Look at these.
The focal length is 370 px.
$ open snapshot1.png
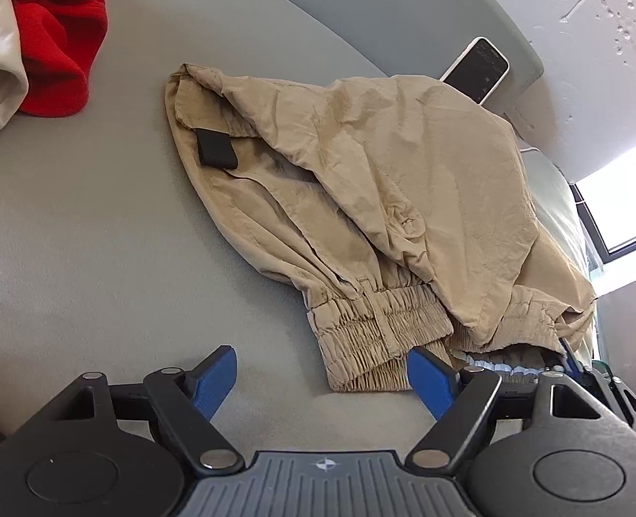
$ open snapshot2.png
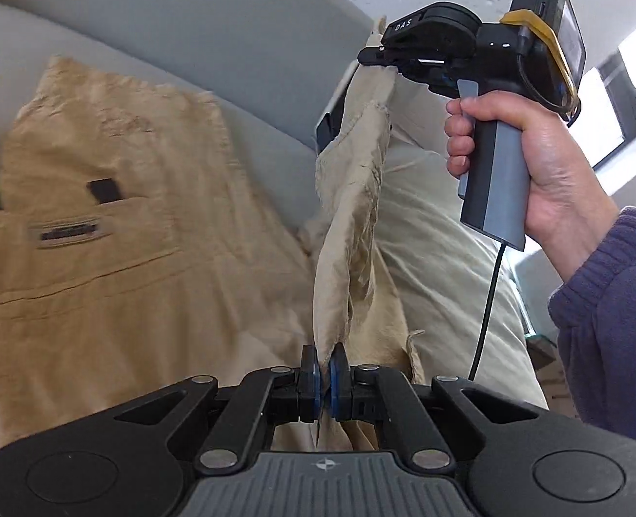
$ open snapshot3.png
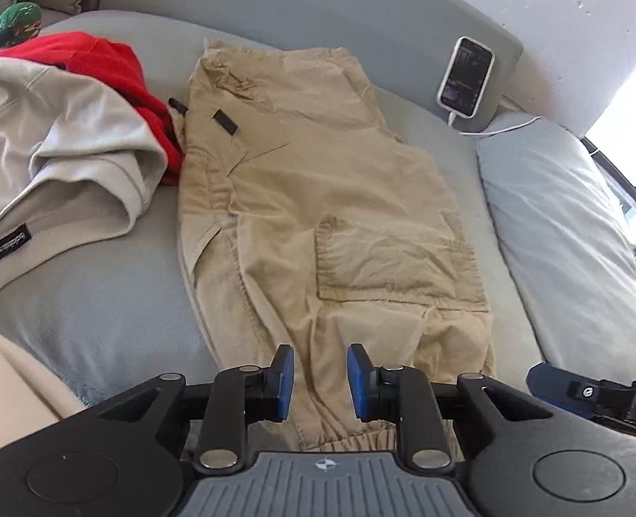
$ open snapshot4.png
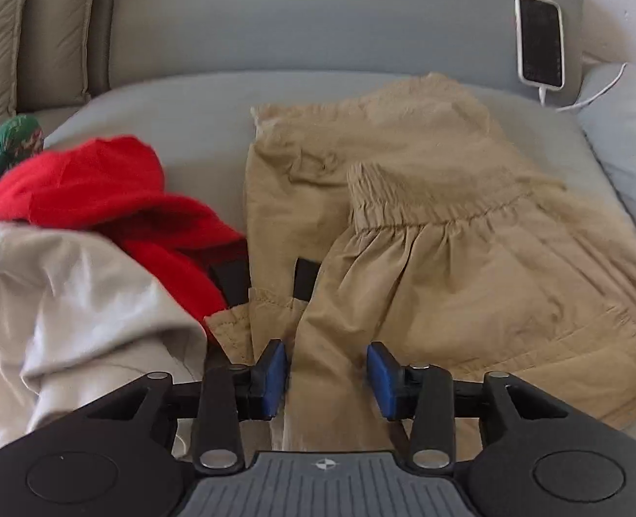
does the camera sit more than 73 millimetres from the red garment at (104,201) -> yes
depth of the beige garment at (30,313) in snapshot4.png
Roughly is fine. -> The beige garment at (30,313) in snapshot4.png has a depth from the camera of 142 millimetres.
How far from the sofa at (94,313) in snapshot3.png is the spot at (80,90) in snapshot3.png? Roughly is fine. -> The distance from the spot at (80,90) in snapshot3.png to the sofa at (94,313) in snapshot3.png is 158 millimetres.
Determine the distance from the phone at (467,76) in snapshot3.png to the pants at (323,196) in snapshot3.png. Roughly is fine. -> The distance of the phone at (467,76) in snapshot3.png from the pants at (323,196) in snapshot3.png is about 513 millimetres.
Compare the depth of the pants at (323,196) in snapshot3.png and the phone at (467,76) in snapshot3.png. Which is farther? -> Ranking the pants at (323,196) in snapshot3.png and the phone at (467,76) in snapshot3.png by depth, the farther comes out as the phone.
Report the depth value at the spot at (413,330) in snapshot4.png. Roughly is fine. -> Relative to the camera, the spot at (413,330) in snapshot4.png sits at a depth of 161 millimetres.
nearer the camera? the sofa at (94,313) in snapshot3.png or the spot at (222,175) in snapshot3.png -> The nearer to the camera, of the sofa at (94,313) in snapshot3.png and the spot at (222,175) in snapshot3.png, is the sofa at (94,313) in snapshot3.png.
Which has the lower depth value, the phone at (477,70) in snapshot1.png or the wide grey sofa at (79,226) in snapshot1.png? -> Of the wide grey sofa at (79,226) in snapshot1.png and the phone at (477,70) in snapshot1.png, the one nearer the lens is the wide grey sofa.
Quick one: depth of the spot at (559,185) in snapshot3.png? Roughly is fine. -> Measured from the camera, the spot at (559,185) in snapshot3.png is 500 millimetres away.
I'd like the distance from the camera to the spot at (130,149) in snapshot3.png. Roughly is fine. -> Looking through the camera, the spot at (130,149) in snapshot3.png is about 206 millimetres away.
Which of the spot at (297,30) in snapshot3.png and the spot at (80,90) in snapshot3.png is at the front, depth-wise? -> For the spot at (297,30) in snapshot3.png versus the spot at (80,90) in snapshot3.png, closer to the camera is the spot at (80,90) in snapshot3.png.
